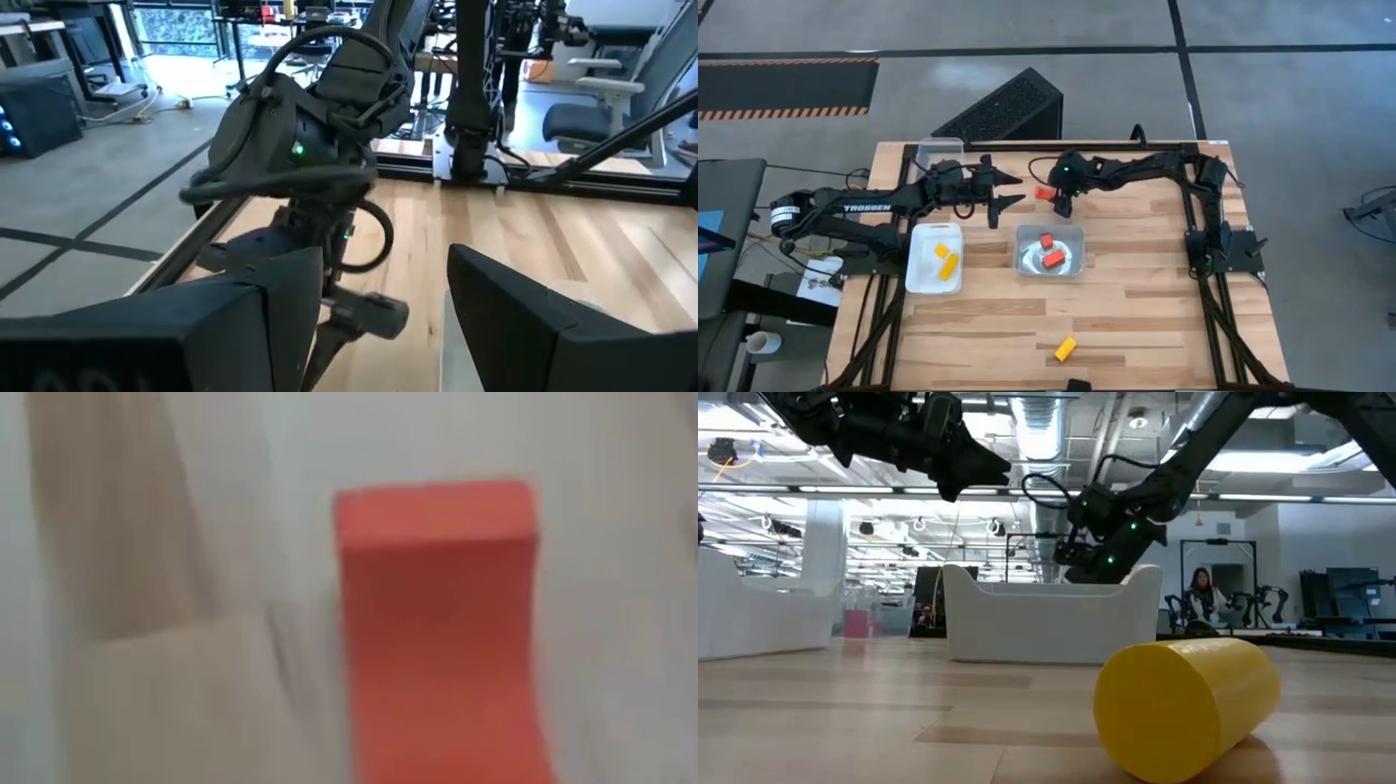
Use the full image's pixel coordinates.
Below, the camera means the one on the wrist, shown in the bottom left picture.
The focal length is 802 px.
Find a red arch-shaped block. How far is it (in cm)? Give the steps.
Position in the image: (444, 689)
Edge pixels: (348, 708), (536, 690)
Size in the image = sqrt((536 - 348)^2 + (708 - 690)^2) = 189 px
True size: about 2.9 cm
Depth = focal length * true size / size in the image = 802 * 2.9 / 189 = 12.3 cm
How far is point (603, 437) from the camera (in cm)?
15.1
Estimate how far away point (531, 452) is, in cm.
15.0
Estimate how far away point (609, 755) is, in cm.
13.2
